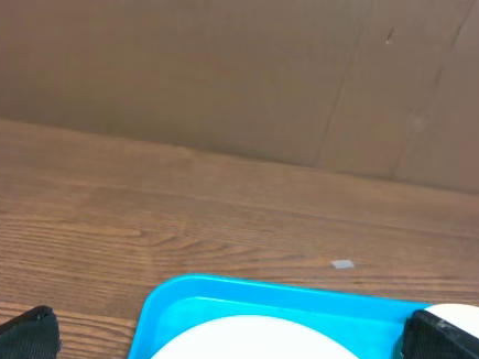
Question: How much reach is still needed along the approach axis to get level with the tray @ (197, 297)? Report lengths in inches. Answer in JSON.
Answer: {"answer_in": 7.0}

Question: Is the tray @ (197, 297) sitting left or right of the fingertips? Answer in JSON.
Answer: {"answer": "left"}

